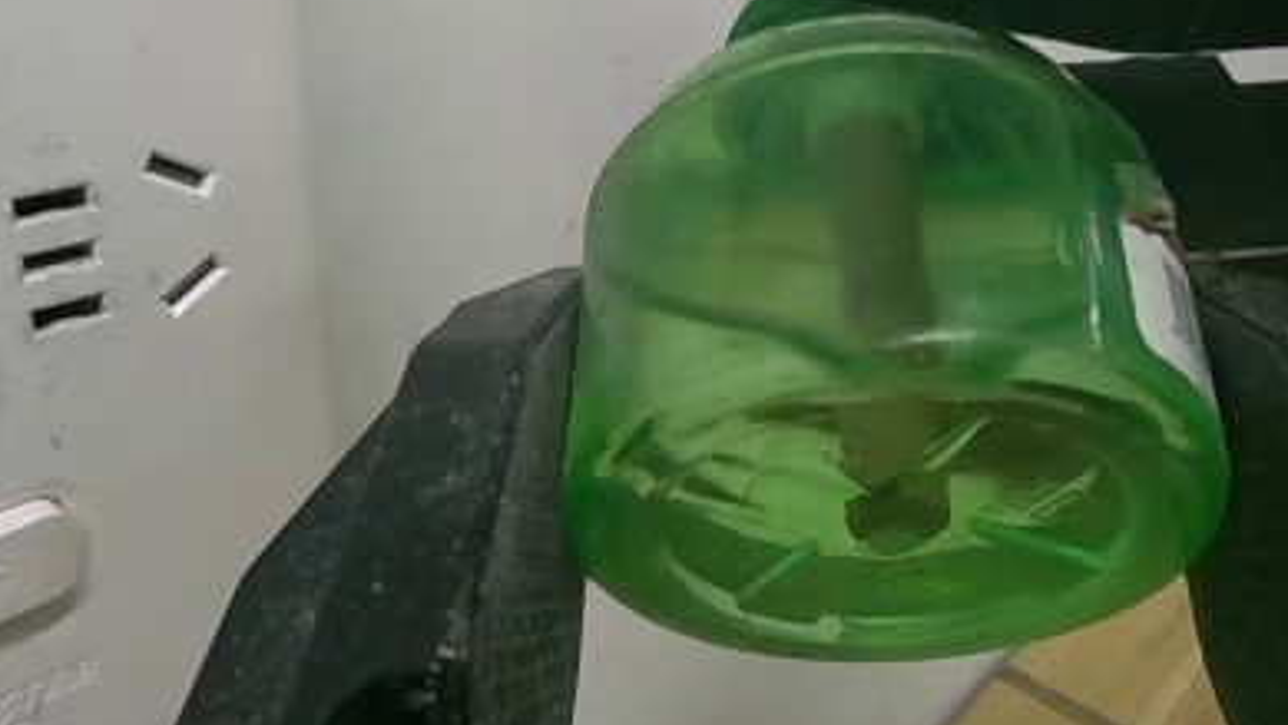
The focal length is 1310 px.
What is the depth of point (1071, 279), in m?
0.074
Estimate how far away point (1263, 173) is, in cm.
12.4
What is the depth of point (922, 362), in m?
0.070
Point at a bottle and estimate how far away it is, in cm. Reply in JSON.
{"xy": [892, 392], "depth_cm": 7.1}
